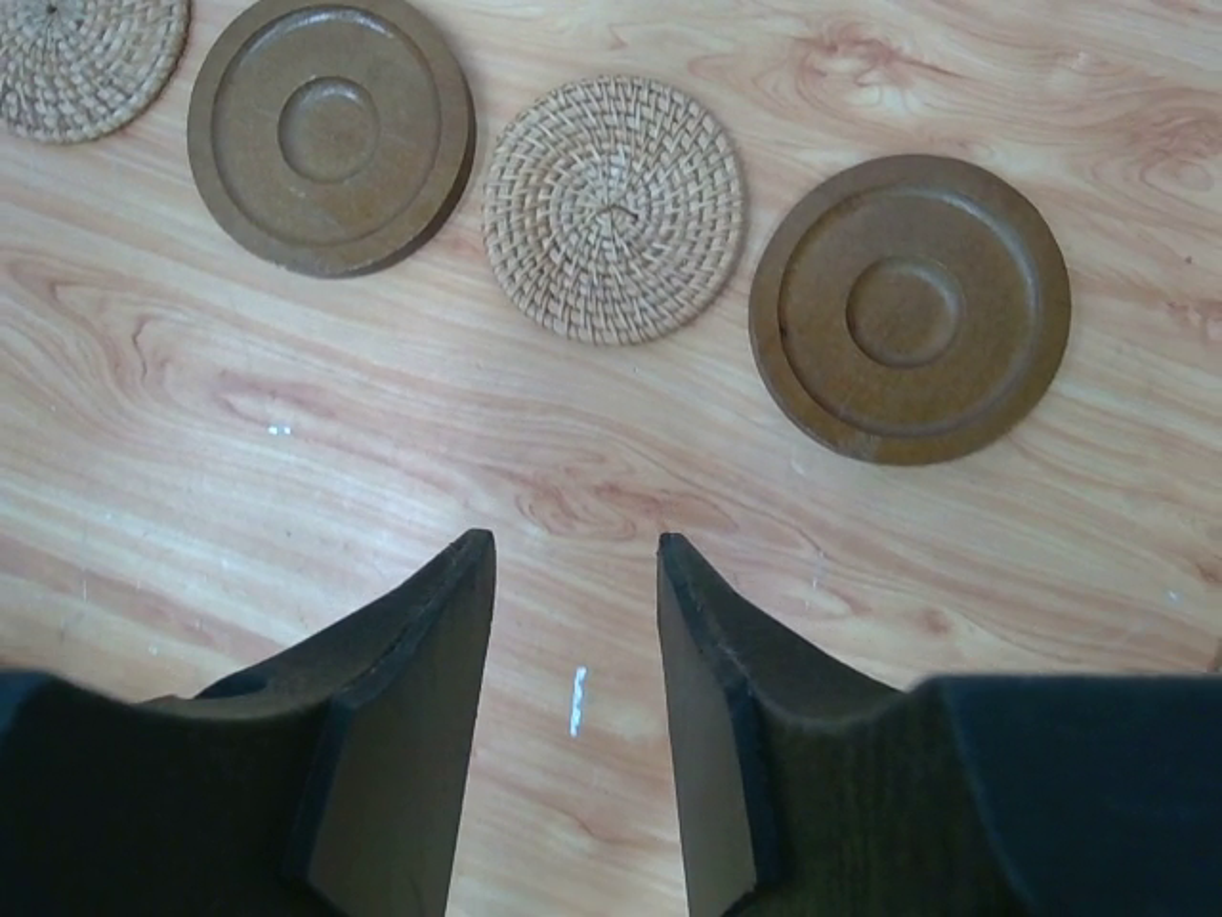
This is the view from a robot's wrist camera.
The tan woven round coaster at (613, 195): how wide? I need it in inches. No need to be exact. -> 4 in
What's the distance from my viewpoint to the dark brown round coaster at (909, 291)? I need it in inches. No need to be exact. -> 10 in
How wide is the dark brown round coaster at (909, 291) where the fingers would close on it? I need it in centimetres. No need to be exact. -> 11 cm
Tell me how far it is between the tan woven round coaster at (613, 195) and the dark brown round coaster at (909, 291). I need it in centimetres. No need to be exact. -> 11 cm
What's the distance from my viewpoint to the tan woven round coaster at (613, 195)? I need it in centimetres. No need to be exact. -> 27 cm
